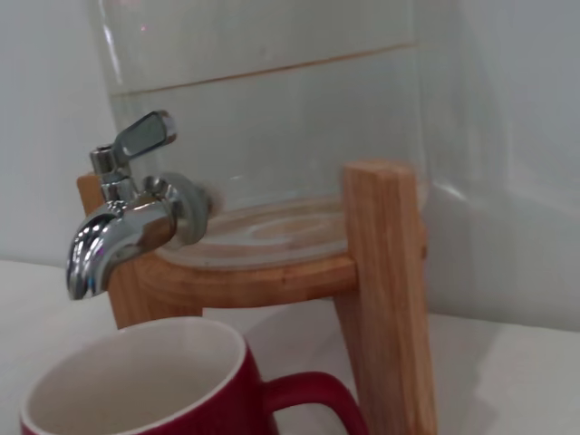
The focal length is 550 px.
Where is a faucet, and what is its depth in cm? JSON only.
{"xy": [166, 213], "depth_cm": 22.6}
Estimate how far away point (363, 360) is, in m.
0.242
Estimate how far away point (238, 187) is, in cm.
23.3
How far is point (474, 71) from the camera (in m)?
0.322
